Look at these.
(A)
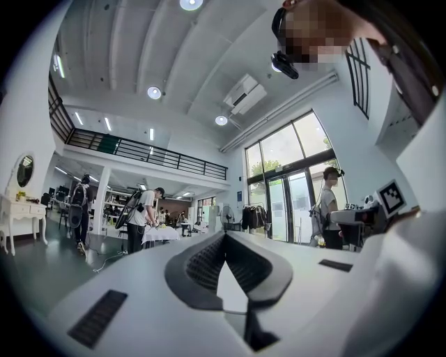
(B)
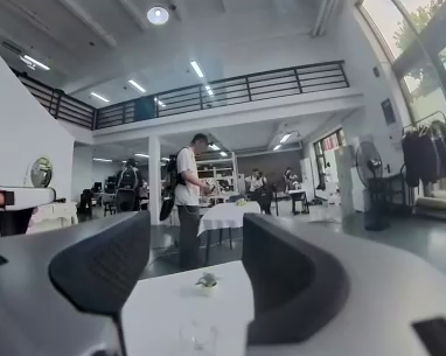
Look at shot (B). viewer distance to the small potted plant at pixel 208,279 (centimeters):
61
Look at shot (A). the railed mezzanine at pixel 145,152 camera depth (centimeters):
386
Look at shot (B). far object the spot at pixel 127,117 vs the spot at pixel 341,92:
spot at pixel 127,117
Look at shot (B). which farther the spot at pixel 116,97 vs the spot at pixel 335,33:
spot at pixel 116,97
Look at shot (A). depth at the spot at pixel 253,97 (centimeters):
325
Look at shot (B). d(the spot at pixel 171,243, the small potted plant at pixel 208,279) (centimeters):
315
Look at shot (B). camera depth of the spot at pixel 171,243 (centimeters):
345
